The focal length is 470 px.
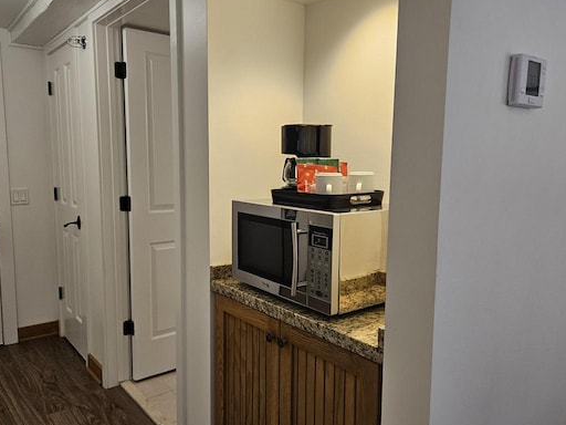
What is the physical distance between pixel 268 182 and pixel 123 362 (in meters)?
1.61

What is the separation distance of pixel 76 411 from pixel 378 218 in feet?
6.69

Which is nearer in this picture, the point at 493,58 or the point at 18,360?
the point at 493,58

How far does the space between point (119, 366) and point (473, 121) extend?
2.46 metres

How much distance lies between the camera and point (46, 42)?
10.3ft

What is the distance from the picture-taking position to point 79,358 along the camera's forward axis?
10.2 feet

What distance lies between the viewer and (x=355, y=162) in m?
1.76

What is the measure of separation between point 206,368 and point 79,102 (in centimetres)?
183

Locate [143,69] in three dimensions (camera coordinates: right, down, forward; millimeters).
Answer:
(-777, -794, 2572)

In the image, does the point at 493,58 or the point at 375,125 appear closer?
the point at 493,58

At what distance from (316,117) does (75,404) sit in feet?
6.66

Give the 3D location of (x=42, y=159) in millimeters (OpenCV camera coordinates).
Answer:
(-1766, -386, 3352)

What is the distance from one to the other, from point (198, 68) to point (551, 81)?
1.09 meters

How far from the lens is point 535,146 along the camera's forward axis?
1189 millimetres

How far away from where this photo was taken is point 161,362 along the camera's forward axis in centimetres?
285

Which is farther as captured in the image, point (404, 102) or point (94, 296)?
point (94, 296)

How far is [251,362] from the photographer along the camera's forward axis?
158 cm

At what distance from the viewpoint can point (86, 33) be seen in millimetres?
2539

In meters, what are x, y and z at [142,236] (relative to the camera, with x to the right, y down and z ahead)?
(-0.81, 0.14, 2.63)

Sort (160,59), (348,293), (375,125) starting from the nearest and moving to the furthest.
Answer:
(348,293)
(375,125)
(160,59)

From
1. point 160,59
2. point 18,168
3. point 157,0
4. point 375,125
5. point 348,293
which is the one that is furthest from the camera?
point 18,168

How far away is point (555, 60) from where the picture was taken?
1.21m

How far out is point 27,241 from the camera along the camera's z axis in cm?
333
